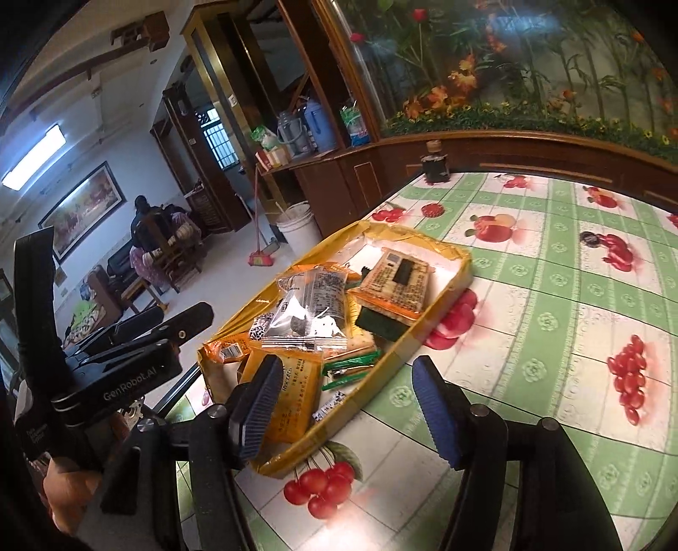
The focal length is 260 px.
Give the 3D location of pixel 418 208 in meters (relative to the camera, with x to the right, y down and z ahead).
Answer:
(0.137, -0.158, 0.459)

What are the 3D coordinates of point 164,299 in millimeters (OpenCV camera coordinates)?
(-2286, 88, 2711)

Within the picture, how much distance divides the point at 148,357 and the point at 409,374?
20.3 centimetres

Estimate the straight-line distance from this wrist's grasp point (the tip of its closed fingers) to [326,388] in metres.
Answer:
0.110

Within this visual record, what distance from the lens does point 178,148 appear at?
3.424 meters

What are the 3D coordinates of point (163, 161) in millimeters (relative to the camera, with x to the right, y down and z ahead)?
(-3343, -2406, 3475)

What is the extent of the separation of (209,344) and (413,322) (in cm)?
23.8

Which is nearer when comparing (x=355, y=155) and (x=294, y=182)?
(x=355, y=155)

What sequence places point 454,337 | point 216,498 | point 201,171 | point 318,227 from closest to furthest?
point 216,498
point 454,337
point 318,227
point 201,171

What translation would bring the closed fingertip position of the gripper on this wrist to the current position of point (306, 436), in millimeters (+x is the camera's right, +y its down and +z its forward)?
(-31, 72, 45)

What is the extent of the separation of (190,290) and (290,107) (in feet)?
6.998

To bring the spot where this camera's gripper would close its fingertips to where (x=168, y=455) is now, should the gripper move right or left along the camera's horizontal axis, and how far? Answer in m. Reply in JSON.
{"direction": "left", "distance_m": 0.061}

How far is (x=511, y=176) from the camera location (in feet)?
1.433

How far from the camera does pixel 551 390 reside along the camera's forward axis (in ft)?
0.503

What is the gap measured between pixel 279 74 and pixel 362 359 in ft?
11.823

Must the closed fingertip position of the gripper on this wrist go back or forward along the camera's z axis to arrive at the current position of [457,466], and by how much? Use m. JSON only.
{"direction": "back", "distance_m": 0.068}

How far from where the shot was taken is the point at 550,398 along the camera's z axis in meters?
0.150

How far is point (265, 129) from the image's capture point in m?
1.645

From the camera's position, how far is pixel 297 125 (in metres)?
1.416

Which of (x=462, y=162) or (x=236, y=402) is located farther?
(x=462, y=162)

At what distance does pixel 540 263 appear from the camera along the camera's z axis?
0.254 m

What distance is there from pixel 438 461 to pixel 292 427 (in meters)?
0.120

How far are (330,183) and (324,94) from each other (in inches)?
22.75

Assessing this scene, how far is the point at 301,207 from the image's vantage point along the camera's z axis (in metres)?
1.990

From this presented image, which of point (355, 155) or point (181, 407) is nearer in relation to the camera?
point (181, 407)

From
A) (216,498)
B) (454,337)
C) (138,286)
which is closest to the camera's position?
(216,498)

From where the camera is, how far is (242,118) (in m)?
1.629
